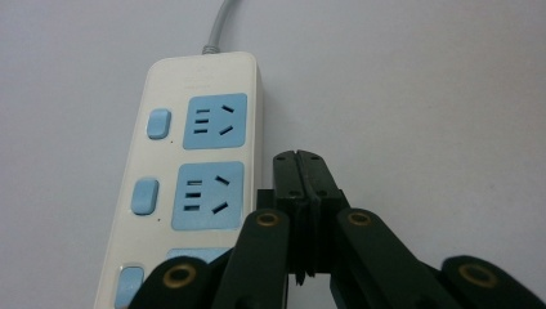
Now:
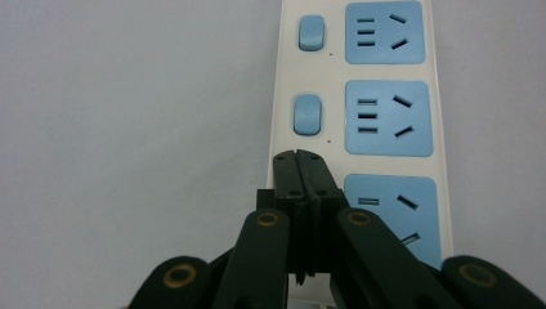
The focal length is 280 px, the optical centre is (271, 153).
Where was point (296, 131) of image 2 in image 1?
[134, 212]
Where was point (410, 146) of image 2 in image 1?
[223, 220]
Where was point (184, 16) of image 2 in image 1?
[81, 104]
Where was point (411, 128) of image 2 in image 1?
[226, 204]
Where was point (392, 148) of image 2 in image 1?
[209, 223]
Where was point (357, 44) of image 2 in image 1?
[193, 132]
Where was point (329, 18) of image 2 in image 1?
[174, 110]
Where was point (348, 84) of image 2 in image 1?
[181, 167]
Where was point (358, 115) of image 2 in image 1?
[186, 194]
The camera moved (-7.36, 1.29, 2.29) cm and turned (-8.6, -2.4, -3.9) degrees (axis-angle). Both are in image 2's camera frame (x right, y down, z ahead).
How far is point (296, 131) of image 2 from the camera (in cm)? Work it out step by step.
Match in image 1: (134, 212)
Lens distortion: small
Corrected for the turn = (134, 212) rotated by (8.6, 2.4, 3.9) degrees = (148, 160)
Disparity in x = 148 - 296 = -148 px
Pixels from centre = 148 - 271 = -123 px
Depth = (focal length * move right - pixels from centre * move ahead) / disparity = (280 * (-7.36) - (-123) * 2.29) / (-148) = (-2060.8 - (-281.67)) / (-148) = -1779.13 / (-148) = 12.0 cm
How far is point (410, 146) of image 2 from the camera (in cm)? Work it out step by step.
Match in image 1: (223, 220)
Lens distortion: small
Corrected for the turn = (223, 220) rotated by (8.6, 2.4, 3.9) degrees = (233, 174)
Disparity in x = 233 - 410 = -177 px
Pixels from centre = 233 - 271 = -38 px
Depth = (focal length * move right - pixels from centre * move ahead) / disparity = (280 * (-7.36) - (-38) * 2.29) / (-177) = (-2060.8 - (-87.02)) / (-177) = -1973.78 / (-177) = 11.2 cm
